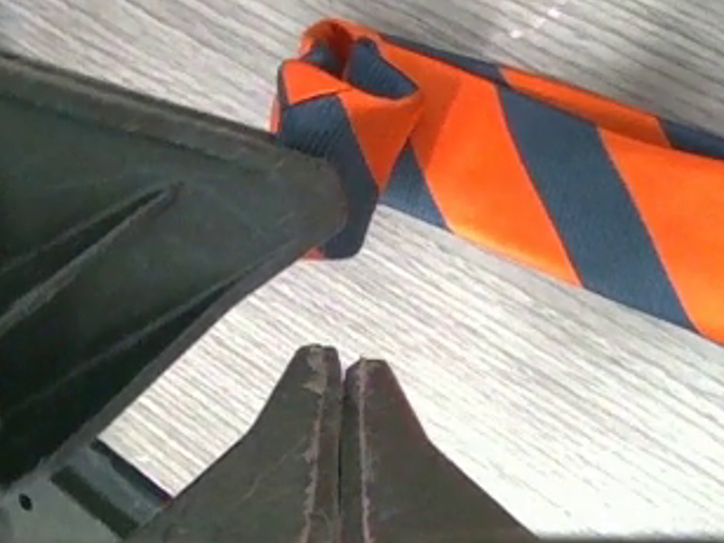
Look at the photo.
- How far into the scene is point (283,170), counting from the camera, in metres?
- ~0.173m
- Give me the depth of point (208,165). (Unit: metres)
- ~0.164m
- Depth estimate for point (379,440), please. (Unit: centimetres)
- ~10.6cm
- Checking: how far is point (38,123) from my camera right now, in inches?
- ~5.6in
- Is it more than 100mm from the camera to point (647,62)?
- Yes
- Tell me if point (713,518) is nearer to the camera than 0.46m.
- Yes
